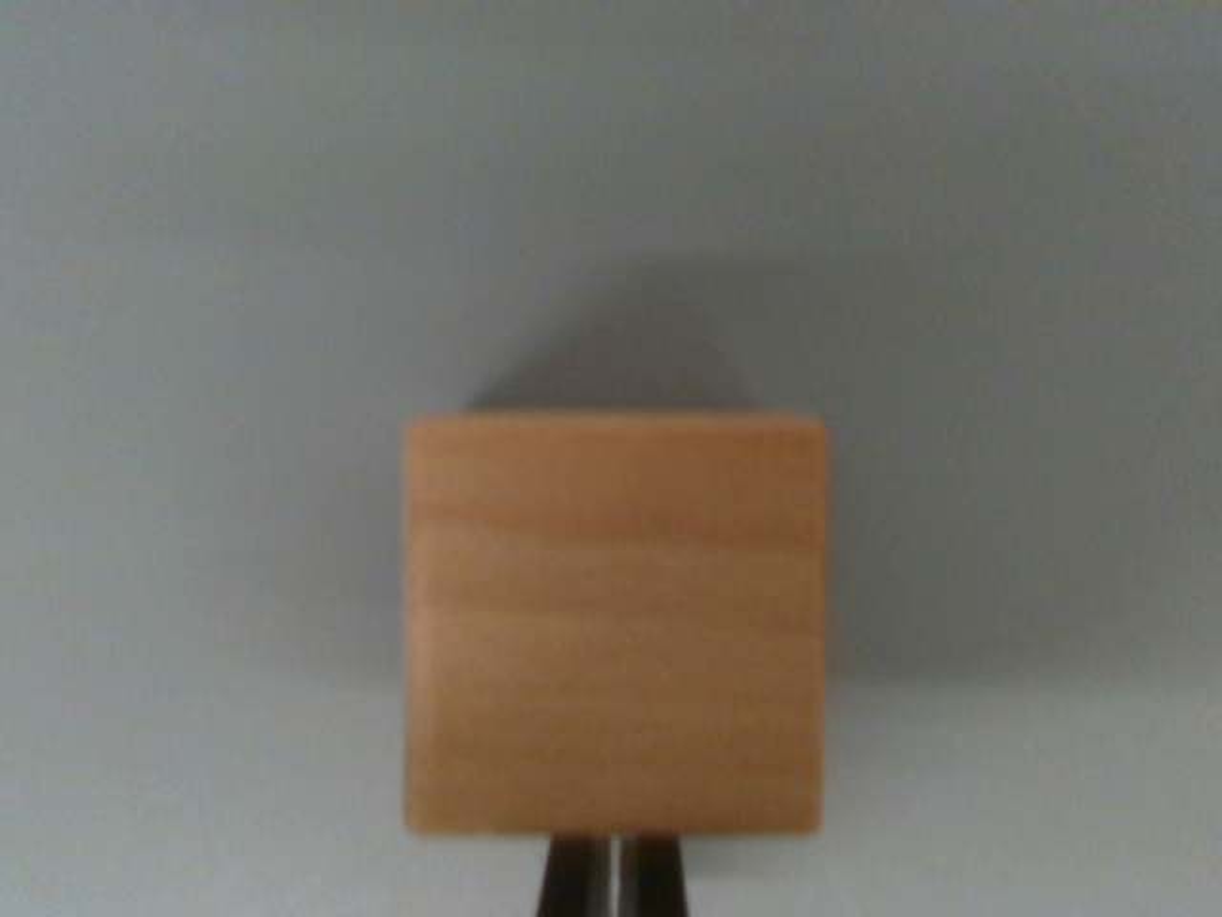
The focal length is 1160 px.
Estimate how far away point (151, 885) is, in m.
0.160
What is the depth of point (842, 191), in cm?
15.6
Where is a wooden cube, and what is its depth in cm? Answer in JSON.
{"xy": [617, 568], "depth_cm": 11.7}
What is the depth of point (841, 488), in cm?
15.9
